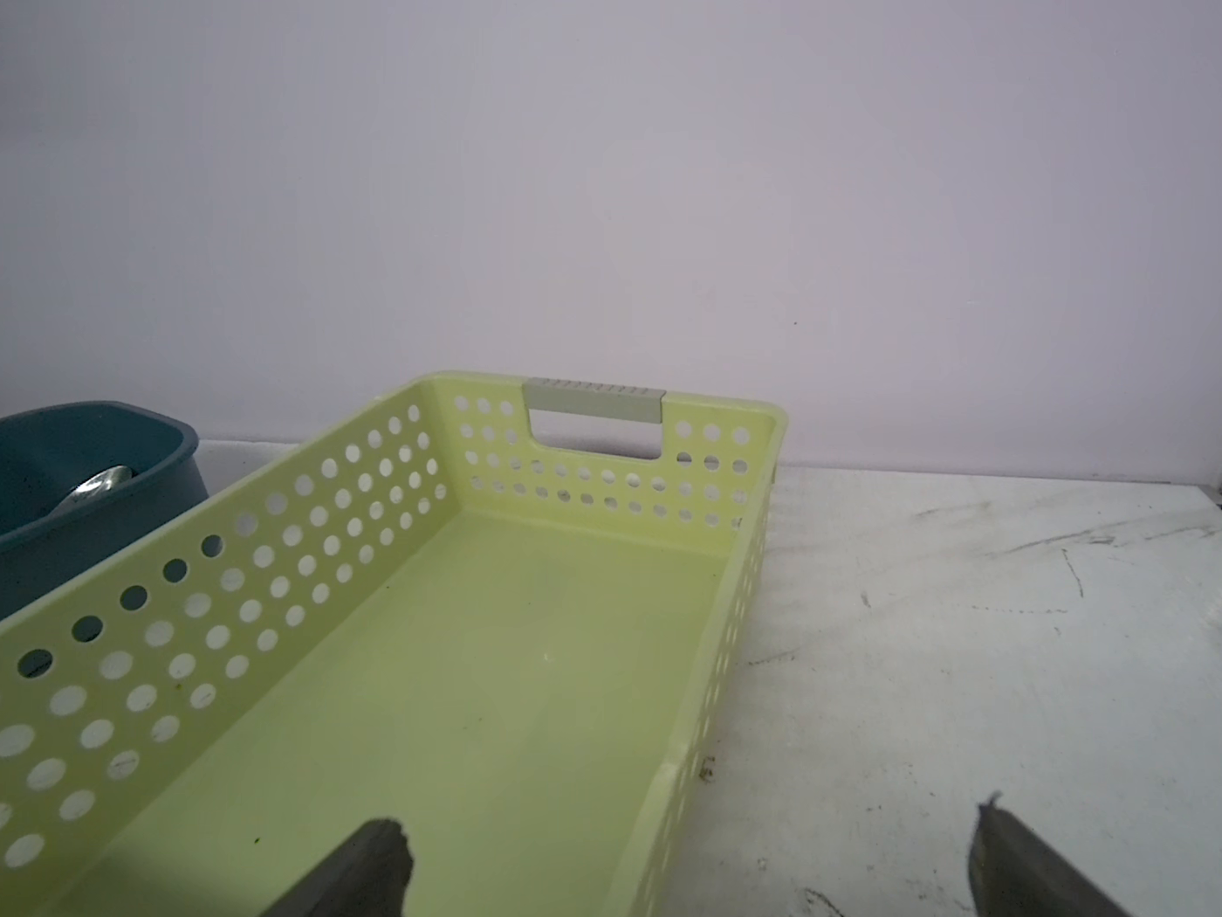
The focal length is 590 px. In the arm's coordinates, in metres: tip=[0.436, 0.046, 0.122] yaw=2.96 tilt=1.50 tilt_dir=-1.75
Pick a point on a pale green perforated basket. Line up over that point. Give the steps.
Pale green perforated basket: pixel (304, 546)
Going straight down, the gripper lands: below the image
Error right in the image ≈ -0.170 m
Error up in the image ≈ 0.167 m
Image right, in the arm's axes = (cos(yaw), sin(yaw)) = (cos(2.96), sin(2.96)) = (-0.984, 0.181)
Image up, in the arm's axes = (-sin(yaw), cos(yaw)) = (-0.181, -0.984)
Move = error right × image right + error up × image up = -0.170 × (-0.984, 0.181) + 0.167 × (-0.181, -0.984) = (0.137, -0.195) m
Target = tip + move = (0.436, 0.046) + (0.137, -0.195) = (0.573, -0.149) m
Distance to move = √(0.137² + (-0.195)²) = 0.238 m
Lined up to begin with (within 0.02 m)? 0.238 ≥ 0.02, so no
